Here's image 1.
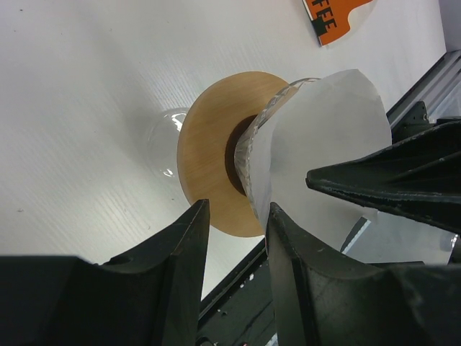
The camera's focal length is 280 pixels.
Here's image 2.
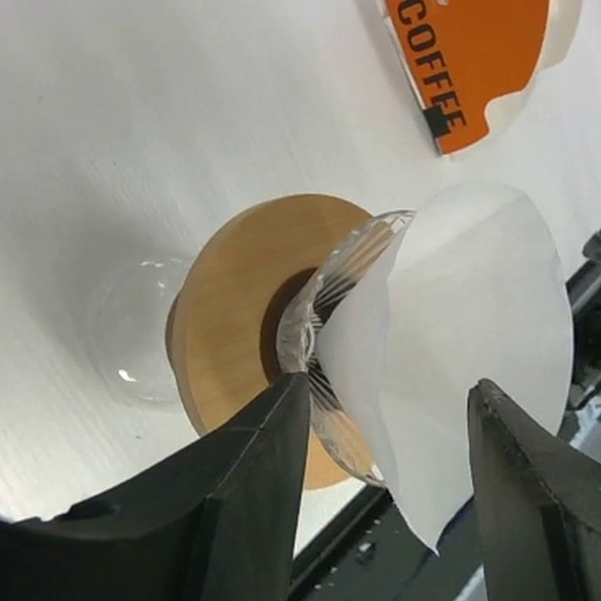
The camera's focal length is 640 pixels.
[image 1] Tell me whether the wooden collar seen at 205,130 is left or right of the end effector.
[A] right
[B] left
B
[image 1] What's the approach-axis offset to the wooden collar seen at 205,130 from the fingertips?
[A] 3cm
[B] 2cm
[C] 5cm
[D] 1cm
C
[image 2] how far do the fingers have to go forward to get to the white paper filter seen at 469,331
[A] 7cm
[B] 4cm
B
